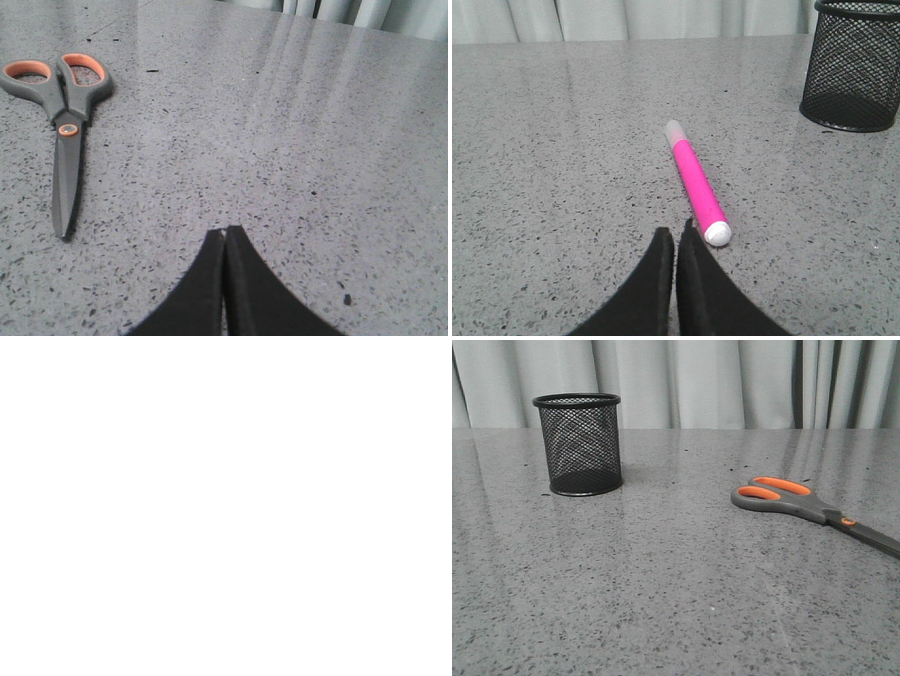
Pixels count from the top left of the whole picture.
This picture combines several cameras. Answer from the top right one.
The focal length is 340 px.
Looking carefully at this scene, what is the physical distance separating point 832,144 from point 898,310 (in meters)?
0.145

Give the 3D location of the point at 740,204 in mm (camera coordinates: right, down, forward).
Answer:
(41, 32, 220)

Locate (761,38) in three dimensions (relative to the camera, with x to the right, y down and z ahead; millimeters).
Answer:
(138, -187, 561)

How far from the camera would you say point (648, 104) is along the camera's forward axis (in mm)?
352

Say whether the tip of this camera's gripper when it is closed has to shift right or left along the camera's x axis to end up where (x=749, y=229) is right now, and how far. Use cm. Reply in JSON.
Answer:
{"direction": "right", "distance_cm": 4.3}

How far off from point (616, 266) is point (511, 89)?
0.973ft

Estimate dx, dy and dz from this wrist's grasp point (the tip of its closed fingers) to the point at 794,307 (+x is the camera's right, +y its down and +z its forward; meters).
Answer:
(0.054, 0.037, 0.043)

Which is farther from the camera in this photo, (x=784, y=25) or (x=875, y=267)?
(x=784, y=25)

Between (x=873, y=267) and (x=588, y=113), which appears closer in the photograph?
(x=873, y=267)

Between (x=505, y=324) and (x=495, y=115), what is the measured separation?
235 millimetres

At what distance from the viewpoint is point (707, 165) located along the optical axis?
257mm

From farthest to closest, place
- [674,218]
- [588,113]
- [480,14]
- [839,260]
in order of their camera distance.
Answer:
1. [480,14]
2. [588,113]
3. [674,218]
4. [839,260]

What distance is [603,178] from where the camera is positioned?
246 mm

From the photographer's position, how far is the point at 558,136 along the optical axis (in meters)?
0.298

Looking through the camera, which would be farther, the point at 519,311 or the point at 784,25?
the point at 784,25

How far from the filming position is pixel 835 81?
293mm

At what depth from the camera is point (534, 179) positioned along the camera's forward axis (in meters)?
0.247

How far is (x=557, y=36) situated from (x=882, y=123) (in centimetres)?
49.1

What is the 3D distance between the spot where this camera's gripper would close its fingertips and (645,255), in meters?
0.027

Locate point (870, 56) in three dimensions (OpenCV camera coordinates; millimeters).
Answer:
(147, -74, 264)

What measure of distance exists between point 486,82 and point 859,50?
0.392 m

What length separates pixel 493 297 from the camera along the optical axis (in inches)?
6.55

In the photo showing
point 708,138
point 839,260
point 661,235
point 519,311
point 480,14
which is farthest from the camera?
point 480,14

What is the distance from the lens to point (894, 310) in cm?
15.6

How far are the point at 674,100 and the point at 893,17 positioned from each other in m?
0.196

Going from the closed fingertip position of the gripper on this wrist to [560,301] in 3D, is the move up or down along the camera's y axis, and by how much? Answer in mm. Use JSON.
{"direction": "down", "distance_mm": 36}

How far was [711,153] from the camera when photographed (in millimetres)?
271
